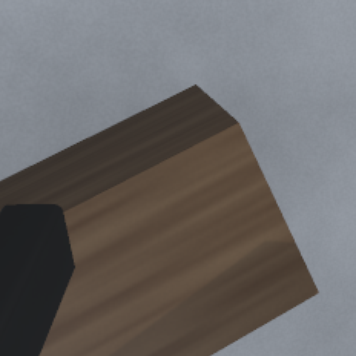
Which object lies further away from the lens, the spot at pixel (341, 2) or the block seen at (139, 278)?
spot at pixel (341, 2)
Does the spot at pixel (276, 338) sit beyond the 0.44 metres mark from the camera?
no
